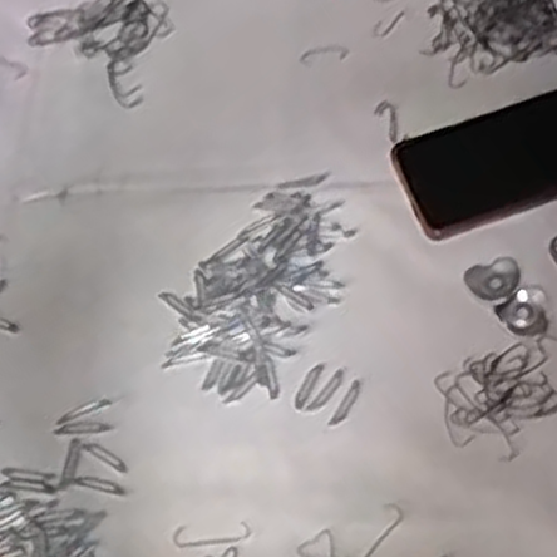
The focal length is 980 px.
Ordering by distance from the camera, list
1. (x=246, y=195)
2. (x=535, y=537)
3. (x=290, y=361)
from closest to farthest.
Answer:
(x=535, y=537) → (x=290, y=361) → (x=246, y=195)

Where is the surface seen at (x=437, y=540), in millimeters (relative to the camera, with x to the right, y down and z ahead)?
(91, 151, 549)

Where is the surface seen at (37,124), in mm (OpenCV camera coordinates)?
(-172, -109, 736)

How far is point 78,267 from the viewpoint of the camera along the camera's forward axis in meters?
0.673

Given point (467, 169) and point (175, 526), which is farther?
point (467, 169)

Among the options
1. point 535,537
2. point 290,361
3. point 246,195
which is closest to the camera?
point 535,537

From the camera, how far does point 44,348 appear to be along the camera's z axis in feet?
2.123

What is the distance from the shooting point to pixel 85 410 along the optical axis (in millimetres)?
620

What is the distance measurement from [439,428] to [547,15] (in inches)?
12.88

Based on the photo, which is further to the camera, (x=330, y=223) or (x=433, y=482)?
(x=330, y=223)

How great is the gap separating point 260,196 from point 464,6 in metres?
0.218

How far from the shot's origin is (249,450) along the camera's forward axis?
23.41 inches

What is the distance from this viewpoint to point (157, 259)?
665 mm

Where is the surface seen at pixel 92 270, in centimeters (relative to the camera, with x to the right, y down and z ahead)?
(-12.3, -0.5, 67.1)

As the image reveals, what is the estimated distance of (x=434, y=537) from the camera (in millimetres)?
550

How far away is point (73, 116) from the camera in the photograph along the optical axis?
2.415ft

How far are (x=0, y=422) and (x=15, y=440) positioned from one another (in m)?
0.017

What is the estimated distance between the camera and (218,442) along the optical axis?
0.601 m

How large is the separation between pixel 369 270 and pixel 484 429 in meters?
0.132

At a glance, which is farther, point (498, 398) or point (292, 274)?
point (292, 274)

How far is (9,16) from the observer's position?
0.784 meters

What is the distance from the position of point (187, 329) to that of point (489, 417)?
0.658 feet

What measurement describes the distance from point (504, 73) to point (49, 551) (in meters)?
0.443
